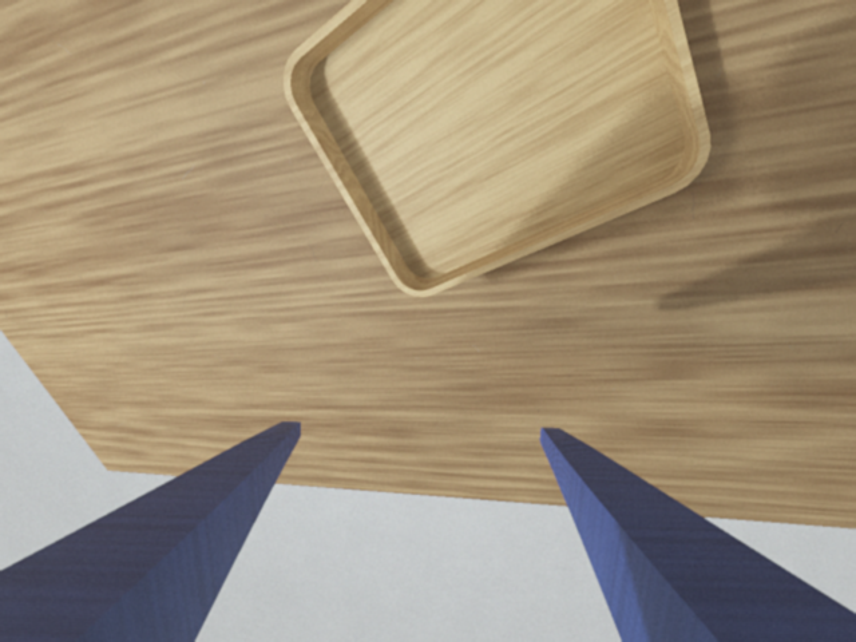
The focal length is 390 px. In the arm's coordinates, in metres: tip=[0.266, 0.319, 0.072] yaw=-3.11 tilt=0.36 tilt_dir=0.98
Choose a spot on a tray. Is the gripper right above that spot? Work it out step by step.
Tray: pixel (496, 123)
Going straight down, the gripper lands at: (459, 317)
Gap right in the picture ≈ 0.010 m
Gap up in the picture ≈ 0.095 m
Picture right, in the arm's axes = (cos(yaw), sin(yaw)) = (cos(-3.11), sin(-3.11)) = (-1.000, -0.032)
Picture up, in the arm's axes = (-sin(yaw), cos(yaw)) = (0.032, -1.000)
Move = gap right × picture right + gap up × picture up = 0.010 × (-1.000, -0.032) + 0.095 × (0.032, -1.000) = (-0.007, -0.095) m
New position = tip + move = (0.266, 0.319) + (-0.007, -0.095) = (0.259, 0.224) m
Distance to move = √((-0.007)² + (-0.095)²) = 0.095 m
Lined up (within 0.02 m)? 0.095 ≥ 0.02, so no
